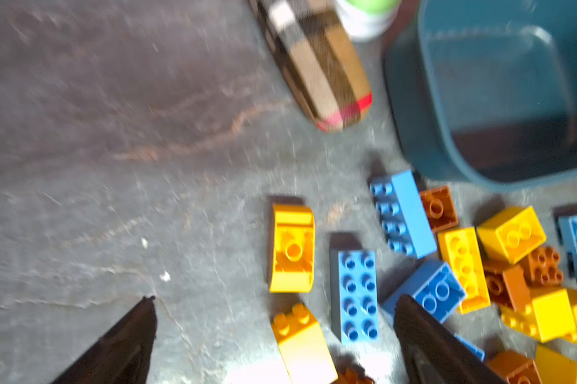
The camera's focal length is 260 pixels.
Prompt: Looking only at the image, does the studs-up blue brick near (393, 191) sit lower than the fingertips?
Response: No.

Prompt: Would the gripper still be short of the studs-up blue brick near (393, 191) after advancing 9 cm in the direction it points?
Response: Yes.

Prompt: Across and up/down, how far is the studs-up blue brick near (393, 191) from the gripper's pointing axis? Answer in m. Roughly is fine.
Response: In gripper coordinates, pointing the fingers straight at the studs-up blue brick near (393, 191) calls for a shift of 0.10 m to the right and 0.03 m down.

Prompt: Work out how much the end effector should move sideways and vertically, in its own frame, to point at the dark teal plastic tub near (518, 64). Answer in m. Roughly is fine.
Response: To center the dark teal plastic tub near (518, 64) on the tool axis, the gripper moves 0.27 m to the right and 0.05 m up.

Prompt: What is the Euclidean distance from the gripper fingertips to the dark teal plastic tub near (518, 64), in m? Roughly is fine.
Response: That's about 0.37 m.

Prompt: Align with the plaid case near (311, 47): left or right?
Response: For the plaid case near (311, 47), it's right.

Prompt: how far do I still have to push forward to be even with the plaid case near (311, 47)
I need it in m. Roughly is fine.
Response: It's 0.16 m.

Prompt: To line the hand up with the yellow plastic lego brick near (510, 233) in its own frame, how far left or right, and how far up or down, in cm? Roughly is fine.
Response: The gripper should go 22 cm to the right and 7 cm down.

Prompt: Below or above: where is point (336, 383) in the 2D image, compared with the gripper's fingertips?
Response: In the 2D image, point (336, 383) is below the gripper's fingertips.

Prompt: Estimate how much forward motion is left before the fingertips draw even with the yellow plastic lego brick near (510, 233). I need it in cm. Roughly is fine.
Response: Looks like 12 cm.

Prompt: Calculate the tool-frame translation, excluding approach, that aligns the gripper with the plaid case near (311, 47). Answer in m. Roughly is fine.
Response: To line the gripper up with the plaid case near (311, 47) in its own frame, it should move 0.03 m to the right and 0.07 m up.

